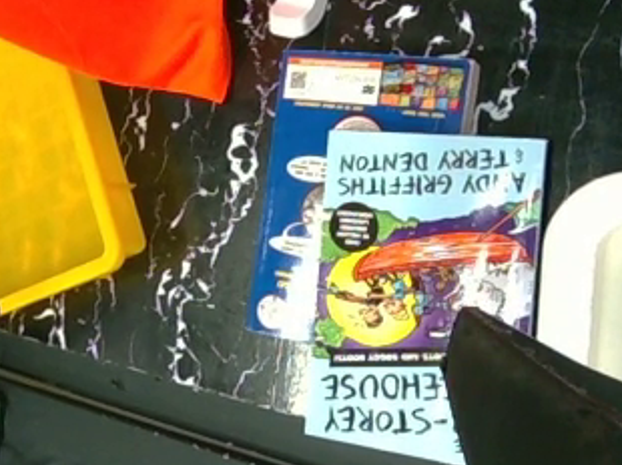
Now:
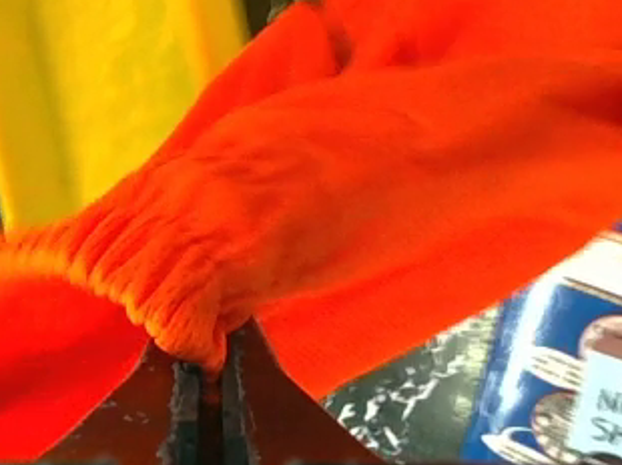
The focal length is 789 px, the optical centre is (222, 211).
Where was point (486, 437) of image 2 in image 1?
[272, 241]
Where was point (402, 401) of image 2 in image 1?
[209, 252]
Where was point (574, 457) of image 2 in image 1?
[330, 214]
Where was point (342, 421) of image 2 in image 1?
on the gripper
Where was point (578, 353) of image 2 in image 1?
[327, 153]
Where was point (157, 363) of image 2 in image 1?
on the gripper
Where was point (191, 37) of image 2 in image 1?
out of view
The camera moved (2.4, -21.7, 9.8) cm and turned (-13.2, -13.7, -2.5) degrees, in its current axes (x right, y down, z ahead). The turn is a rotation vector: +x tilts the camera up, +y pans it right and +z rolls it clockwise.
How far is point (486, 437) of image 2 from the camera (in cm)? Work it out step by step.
Same point in image 1: (272, 241)
Lens distortion: small
With the camera's turn undone = (272, 241) rotated by (13.2, 13.7, 2.5) degrees = (474, 60)
Disparity in y = 60 − 437 = -377 px
Pixels from centre = 60 − 211 = -151 px
Depth = (focal length × move down − pixels from centre × move ahead) ÷ disparity = (789 × (-21.7) − (-151) × 9.8) ÷ (-377) = (-17121.3 − (-1479.8)) ÷ (-377) = -15641.5 ÷ (-377) = 41.5 cm
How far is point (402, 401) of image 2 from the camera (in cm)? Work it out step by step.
Same point in image 1: (209, 252)
Lens distortion: small
With the camera's turn undone = (209, 252) rotated by (13.2, 13.7, 2.5) degrees = (405, 70)
Disparity in y = 70 − 401 = -331 px
Pixels from centre = 70 − 211 = -141 px
Depth = (focal length × move down − pixels from centre × move ahead) ÷ disparity = (789 × (-21.7) − (-141) × 9.8) ÷ (-331) = (-17121.3 − (-1381.8)) ÷ (-331) = -15739.5 ÷ (-331) = 47.6 cm
